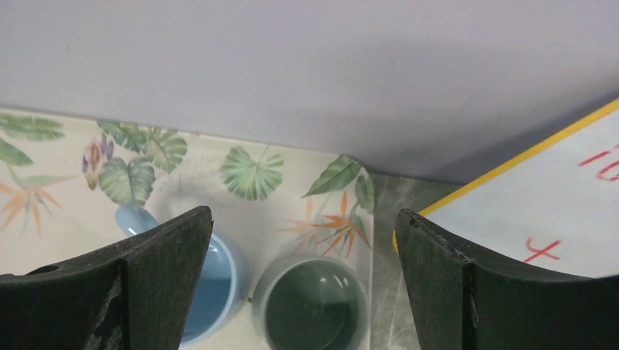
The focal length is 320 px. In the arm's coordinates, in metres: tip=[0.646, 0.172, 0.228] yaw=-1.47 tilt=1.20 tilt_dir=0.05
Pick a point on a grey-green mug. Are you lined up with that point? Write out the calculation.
Grey-green mug: at (310, 298)
Where the gripper would land if it went straight down: (285, 252)
Error right in the picture ≈ 0.029 m
Error up in the picture ≈ -0.046 m
Picture right, in the arm's axes = (cos(yaw), sin(yaw)) = (cos(-1.47), sin(-1.47)) = (0.101, -0.995)
Picture up, in the arm's axes = (-sin(yaw), cos(yaw)) = (0.995, 0.101)
Move = error right × picture right + error up × picture up = 0.029 × (0.101, -0.995) + (-0.046) × (0.995, 0.101) = (-0.043, -0.034) m
Goal = tip + move = (0.646, 0.172) + (-0.043, -0.034) = (0.603, 0.138) m
Length of the move = √((-0.043)² + (-0.034)²) = 0.055 m
Lined up (within 0.02 m)? 0.055 ≥ 0.02, so no
